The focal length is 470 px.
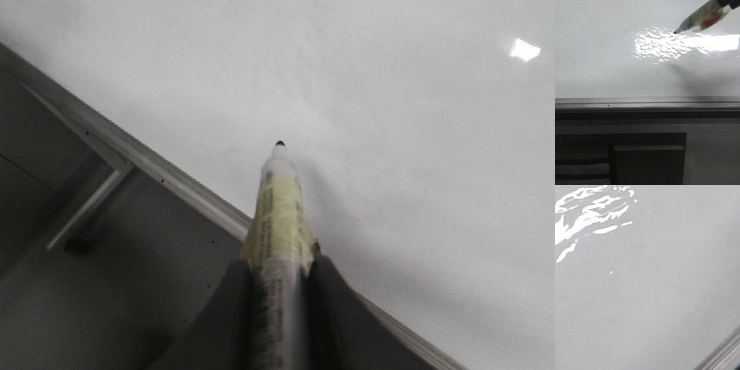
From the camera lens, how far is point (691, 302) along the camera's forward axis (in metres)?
0.271

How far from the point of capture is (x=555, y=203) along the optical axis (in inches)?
9.46

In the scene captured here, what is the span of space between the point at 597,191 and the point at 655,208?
0.106 ft

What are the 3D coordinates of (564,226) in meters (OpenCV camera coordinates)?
(-0.040, -0.025, 0.242)

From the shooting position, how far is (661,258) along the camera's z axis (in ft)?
0.862

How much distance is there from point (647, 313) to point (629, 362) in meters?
0.028

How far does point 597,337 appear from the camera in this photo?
0.823 feet

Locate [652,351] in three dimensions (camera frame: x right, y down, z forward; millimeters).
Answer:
(3, 41, 263)

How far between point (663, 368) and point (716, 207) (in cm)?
9.7

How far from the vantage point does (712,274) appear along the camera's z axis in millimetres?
276

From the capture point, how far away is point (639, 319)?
0.259m

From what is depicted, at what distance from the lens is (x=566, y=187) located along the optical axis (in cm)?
24.2

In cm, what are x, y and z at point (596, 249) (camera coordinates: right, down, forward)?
(-2.5, -1.4, 24.9)

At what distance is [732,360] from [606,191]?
122mm

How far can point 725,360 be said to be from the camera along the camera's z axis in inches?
10.98

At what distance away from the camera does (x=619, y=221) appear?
0.829 ft
